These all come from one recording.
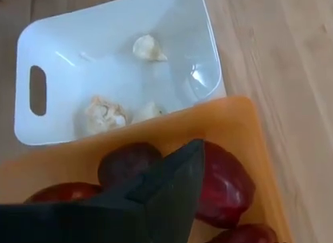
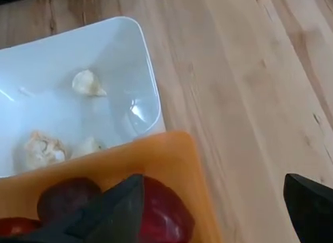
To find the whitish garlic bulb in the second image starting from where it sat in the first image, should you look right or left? left
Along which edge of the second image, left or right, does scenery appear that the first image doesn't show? right
